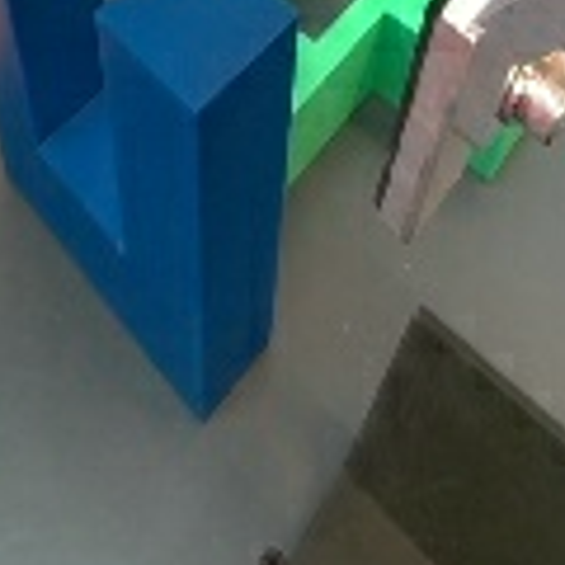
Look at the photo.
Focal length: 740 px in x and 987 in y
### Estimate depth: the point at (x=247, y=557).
204 millimeters

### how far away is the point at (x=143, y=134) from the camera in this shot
154 millimeters

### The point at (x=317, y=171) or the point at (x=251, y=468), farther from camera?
the point at (x=317, y=171)

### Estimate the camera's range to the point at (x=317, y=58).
243 millimeters

